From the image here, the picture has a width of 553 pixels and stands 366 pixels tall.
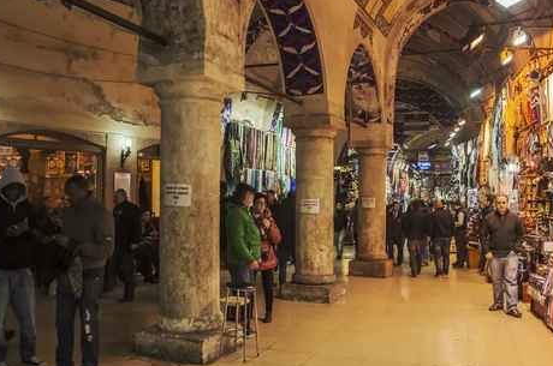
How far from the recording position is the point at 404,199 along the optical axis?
3222 cm

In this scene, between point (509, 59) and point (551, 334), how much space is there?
20.0 ft

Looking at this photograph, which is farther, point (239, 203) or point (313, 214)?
point (313, 214)

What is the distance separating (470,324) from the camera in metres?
6.48

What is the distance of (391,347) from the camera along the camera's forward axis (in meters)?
5.44

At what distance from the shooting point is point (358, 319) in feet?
21.9

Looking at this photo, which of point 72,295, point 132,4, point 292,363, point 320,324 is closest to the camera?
point 72,295

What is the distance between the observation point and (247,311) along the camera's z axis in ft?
18.0

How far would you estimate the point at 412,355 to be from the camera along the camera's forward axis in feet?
16.9

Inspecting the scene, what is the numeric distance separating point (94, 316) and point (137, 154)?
21.1ft

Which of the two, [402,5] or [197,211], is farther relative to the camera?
[402,5]

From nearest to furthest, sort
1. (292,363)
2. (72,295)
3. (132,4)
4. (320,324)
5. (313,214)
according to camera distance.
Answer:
(72,295) → (292,363) → (320,324) → (313,214) → (132,4)

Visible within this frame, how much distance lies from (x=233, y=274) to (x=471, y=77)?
13887 millimetres

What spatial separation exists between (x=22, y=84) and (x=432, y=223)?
784cm

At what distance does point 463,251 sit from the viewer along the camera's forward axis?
12.2 meters

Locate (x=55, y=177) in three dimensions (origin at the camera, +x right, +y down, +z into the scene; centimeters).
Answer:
(-395, -11, 970)

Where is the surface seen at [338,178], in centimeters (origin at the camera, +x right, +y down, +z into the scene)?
(218, -17, 1874)

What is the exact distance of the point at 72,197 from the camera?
422cm

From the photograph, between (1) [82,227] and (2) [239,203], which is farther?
(2) [239,203]

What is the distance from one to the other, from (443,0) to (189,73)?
25.7 ft

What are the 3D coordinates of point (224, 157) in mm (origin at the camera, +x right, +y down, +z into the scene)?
(-1135, -550, 11686)

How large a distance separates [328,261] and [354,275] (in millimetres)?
2599

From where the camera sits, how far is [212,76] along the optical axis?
193 inches
